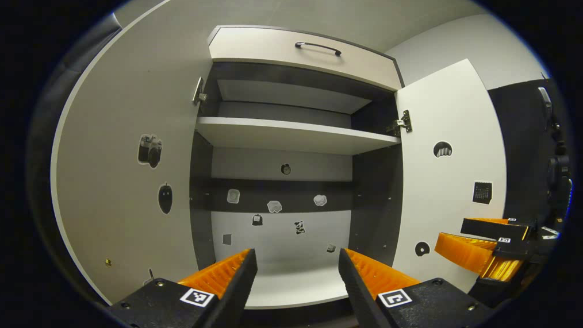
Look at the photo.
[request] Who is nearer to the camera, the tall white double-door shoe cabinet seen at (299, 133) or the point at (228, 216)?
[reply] The tall white double-door shoe cabinet seen at (299, 133)
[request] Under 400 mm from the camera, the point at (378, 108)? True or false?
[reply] False
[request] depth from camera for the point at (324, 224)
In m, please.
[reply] Around 0.624 m
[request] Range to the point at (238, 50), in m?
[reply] Around 0.336 m
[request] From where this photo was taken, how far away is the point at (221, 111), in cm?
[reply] Around 58.5 cm
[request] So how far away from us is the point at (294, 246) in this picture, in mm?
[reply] Around 597 mm
